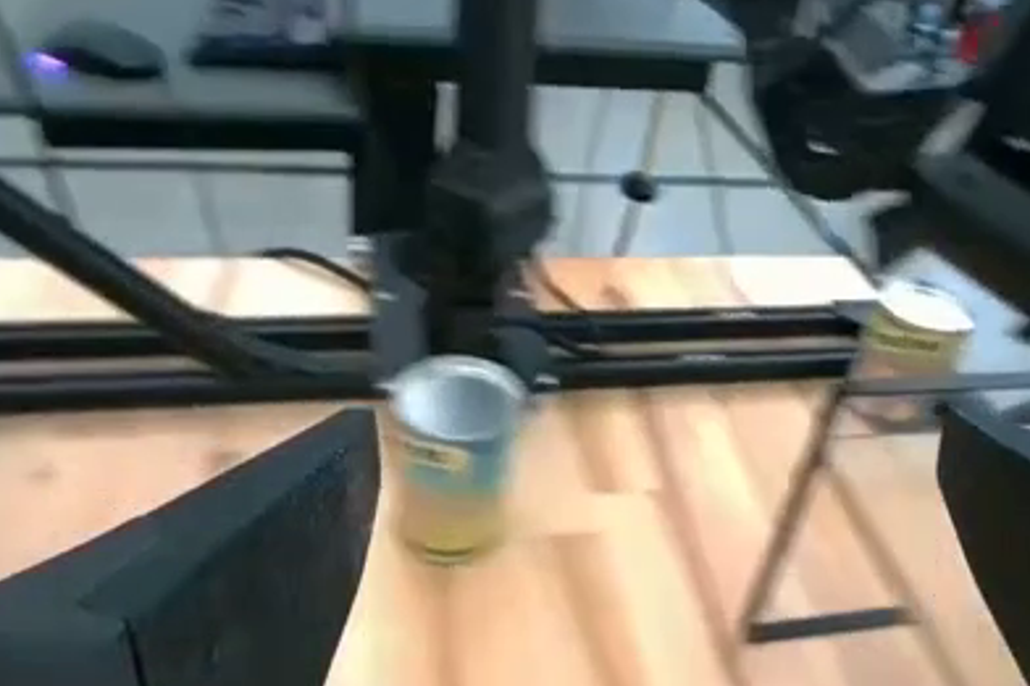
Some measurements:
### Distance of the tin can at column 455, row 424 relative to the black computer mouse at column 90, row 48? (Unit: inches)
26 inches

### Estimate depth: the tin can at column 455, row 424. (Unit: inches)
17 inches

